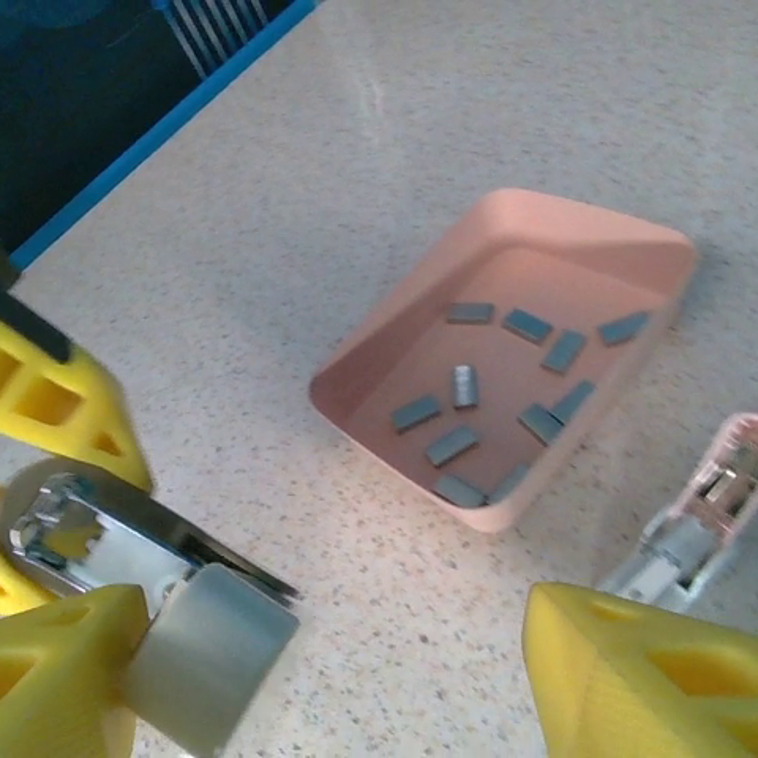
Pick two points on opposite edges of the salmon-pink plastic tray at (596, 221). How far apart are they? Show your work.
True size ≈ 18.0 cm
Edge pixels: (396, 473), (605, 209)
Apparent size = √((605 - 396)² + (473 - 209)²) = 337 px
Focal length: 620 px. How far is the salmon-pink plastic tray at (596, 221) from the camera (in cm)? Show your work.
Depth = focal length × true size / apparent size = 620 × 18.0 / 337 = 33.1 cm
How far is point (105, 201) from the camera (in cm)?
65.7
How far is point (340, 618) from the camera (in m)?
0.303
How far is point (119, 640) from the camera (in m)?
0.082
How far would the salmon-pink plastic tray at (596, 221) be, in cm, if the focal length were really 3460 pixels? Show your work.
Depth = focal length × true size / apparent size = 3460 × 18.0 / 337 = 184.8 cm
